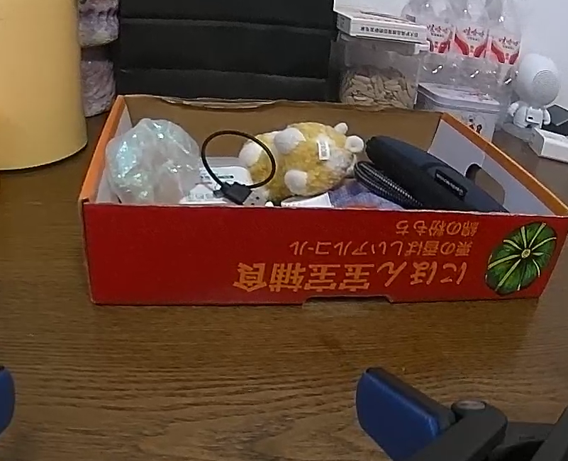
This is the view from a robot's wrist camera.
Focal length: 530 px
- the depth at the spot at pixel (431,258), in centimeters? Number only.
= 32.5
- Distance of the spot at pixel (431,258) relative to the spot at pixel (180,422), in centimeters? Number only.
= 18.3
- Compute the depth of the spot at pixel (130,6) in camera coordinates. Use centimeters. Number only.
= 56.5
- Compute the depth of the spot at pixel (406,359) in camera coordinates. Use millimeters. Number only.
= 296
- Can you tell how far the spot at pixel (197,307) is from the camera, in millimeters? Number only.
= 315
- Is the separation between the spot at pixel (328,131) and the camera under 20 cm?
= no
